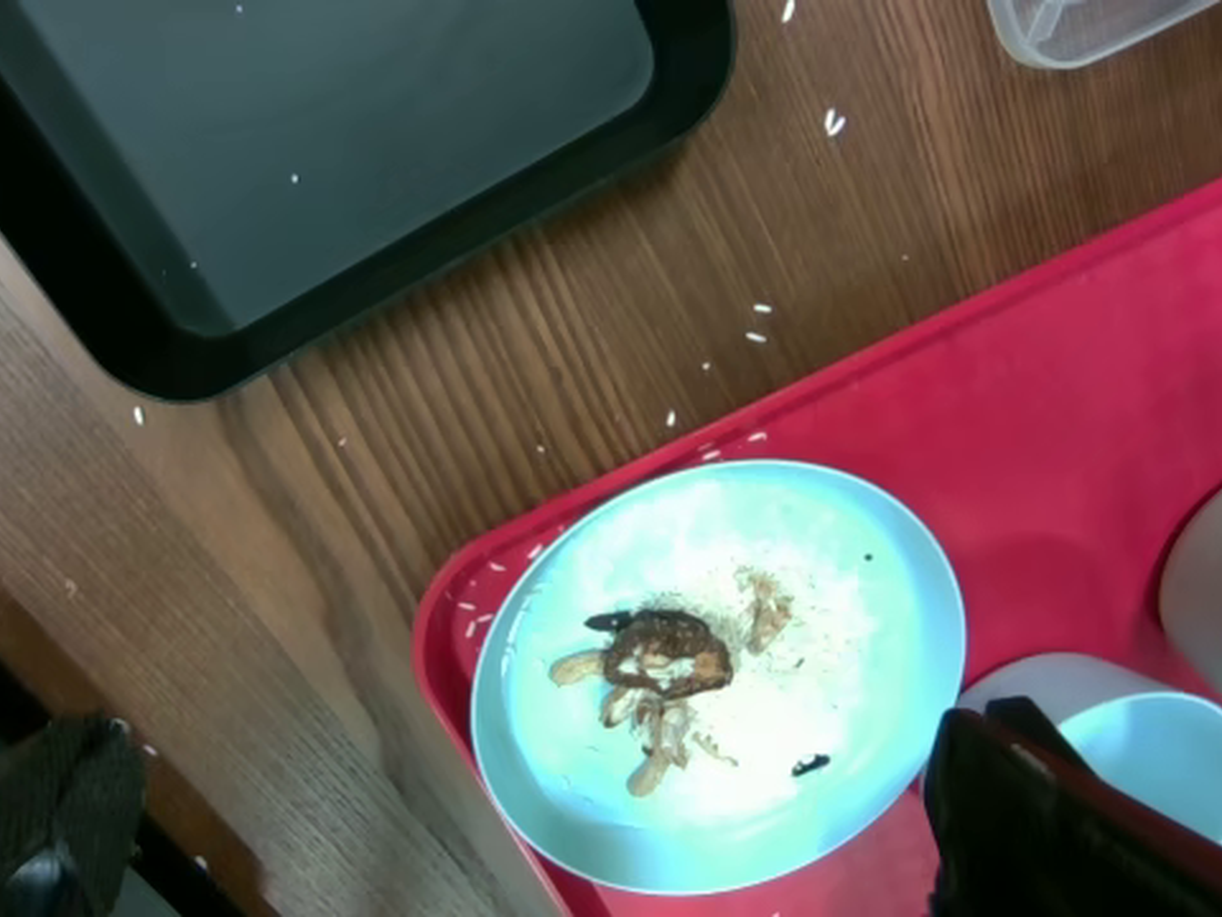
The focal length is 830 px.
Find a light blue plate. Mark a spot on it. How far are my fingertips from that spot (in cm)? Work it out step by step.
Where the fingertips would meet: pixel (527, 753), depth ~ 9.5 cm
Light blue plate: pixel (660, 844), depth ~ 33.2 cm
Forward = object depth - fingertip depth = 33.2 - 9.5 = 23.7 cm
Right of the fingertips ~ 5.1 cm
Down from the fingertips ~ 12.1 cm
Total distance = sqrt(forward**2 + right**2 + down**2) = sqrt(23.7**2 + 5.1**2 + 12.1**2) = 27.1 cm
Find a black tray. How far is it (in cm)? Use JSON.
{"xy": [184, 327], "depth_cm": 25.2}
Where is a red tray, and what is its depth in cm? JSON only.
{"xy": [1060, 411], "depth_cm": 30.3}
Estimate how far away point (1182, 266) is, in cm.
29.0
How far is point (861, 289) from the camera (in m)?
0.279
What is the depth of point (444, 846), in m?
0.335
